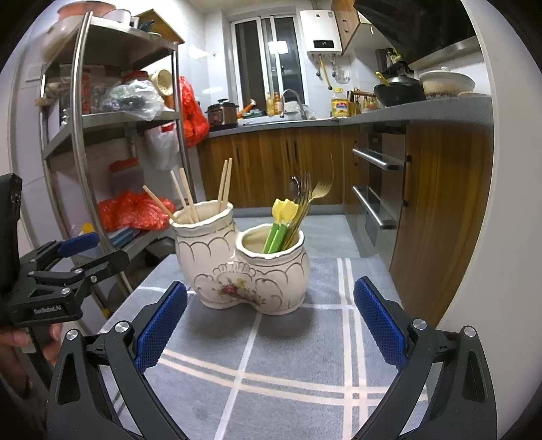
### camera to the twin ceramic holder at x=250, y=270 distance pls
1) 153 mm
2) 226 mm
2) 226 mm

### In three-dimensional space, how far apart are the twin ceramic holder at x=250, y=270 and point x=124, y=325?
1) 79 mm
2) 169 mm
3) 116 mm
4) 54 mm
2) 169 mm

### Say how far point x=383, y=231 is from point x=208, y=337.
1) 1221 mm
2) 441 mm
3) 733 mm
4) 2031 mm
3) 733 mm

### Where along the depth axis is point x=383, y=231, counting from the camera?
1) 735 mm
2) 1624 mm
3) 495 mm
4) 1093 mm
1) 735 mm

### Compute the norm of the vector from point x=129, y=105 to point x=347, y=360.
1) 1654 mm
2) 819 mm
2) 819 mm

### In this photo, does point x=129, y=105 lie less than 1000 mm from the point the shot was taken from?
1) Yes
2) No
1) Yes

